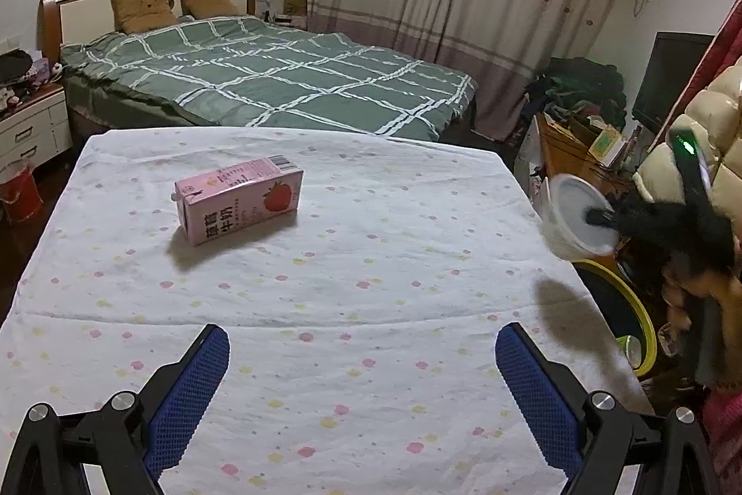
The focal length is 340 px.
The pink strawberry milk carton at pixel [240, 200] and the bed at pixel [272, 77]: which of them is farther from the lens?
bed
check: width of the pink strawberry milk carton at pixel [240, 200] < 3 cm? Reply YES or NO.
NO.
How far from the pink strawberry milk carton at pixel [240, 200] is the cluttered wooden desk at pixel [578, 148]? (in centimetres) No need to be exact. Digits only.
182
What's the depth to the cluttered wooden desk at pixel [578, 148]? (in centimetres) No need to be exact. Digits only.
151
